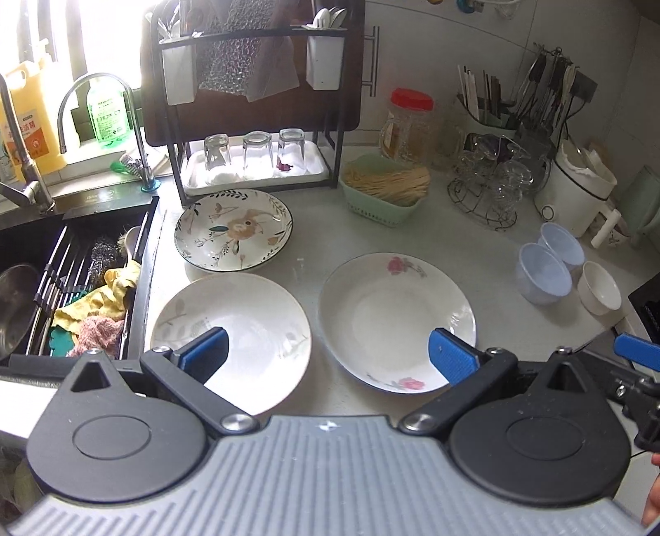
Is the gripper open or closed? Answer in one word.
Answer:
Open
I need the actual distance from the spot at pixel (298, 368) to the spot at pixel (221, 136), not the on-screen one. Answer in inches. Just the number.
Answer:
17.0
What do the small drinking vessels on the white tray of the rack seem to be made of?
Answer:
Clear glass
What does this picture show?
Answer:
A gripper with blue pads is in front of a kitchen counter with plates, bowls, glasses and utensils, beside a dark sink.
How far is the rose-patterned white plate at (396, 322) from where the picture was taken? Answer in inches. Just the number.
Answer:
15.3
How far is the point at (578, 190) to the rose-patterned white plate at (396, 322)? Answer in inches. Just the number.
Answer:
20.4
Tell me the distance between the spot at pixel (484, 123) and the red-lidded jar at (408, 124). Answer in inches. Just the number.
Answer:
8.7
